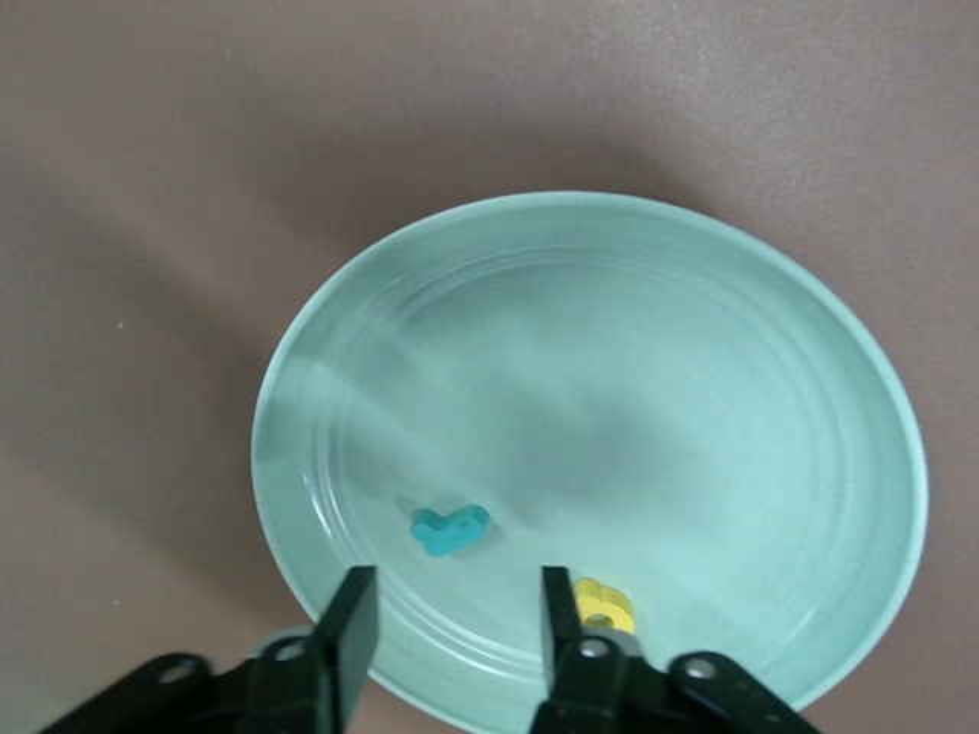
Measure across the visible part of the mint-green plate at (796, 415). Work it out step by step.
Physical size ≈ 19.0 cm
Edges: (254, 487), (919, 429)
Size in pixels = √((919 - 254)² + (487 - 429)²) = 668 px
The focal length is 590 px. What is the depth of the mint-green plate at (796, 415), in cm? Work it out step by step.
Distance = focal length · physical size / size in pixels = 590 · 19.0 / 668 = 16.8 cm
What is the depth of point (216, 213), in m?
0.186
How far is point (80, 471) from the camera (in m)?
0.239
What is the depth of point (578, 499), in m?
0.198
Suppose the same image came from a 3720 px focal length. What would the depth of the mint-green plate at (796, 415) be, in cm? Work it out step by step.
Distance = focal length · physical size / size in pixels = 3720 · 19.0 / 668 = 105.8 cm
